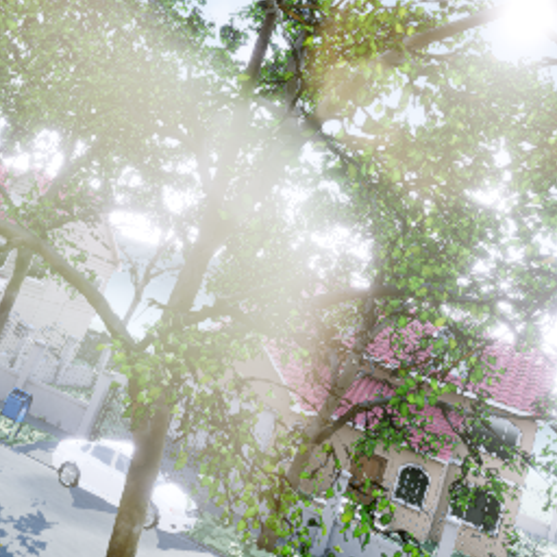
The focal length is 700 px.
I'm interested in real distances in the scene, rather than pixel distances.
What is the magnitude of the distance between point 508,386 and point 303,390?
32.1 ft

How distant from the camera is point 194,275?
454 inches

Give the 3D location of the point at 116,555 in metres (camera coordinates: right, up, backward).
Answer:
(-2.28, -3.78, -11.38)

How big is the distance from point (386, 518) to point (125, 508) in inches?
233

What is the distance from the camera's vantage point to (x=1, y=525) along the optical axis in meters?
17.3

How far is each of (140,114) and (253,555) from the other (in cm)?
1454

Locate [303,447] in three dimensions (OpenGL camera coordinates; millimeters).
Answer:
(293, -1594, -7655)

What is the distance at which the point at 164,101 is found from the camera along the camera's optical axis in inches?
489

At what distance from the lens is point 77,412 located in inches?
1109

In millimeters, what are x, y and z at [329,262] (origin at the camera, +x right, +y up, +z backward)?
(1057, 476, -13971)

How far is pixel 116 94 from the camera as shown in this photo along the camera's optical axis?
11.7m

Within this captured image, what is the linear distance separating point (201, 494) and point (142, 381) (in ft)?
59.8

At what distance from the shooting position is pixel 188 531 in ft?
72.1

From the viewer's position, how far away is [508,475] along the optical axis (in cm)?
3238

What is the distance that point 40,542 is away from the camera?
1719 centimetres

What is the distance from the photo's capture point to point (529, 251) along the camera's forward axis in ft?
23.8
